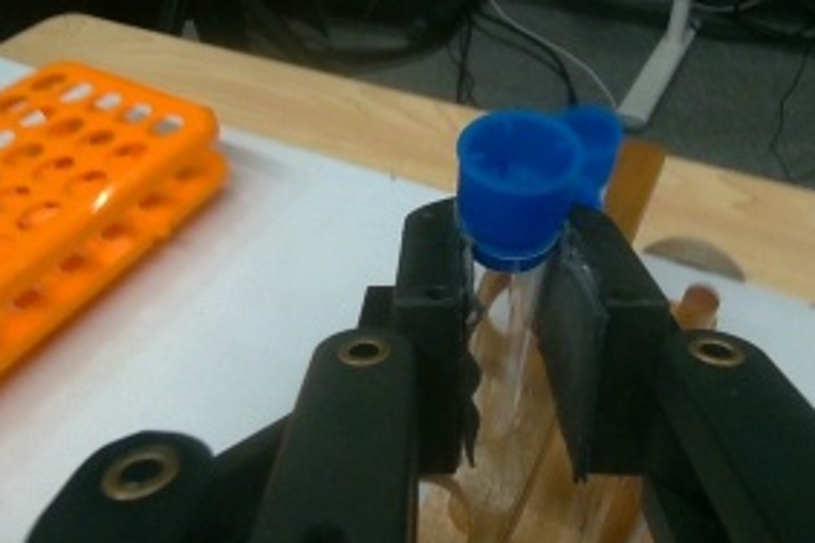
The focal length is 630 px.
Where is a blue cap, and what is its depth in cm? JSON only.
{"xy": [521, 151], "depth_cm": 7.6}
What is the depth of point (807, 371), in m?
0.235
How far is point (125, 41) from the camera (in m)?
0.502
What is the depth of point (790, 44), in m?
1.577
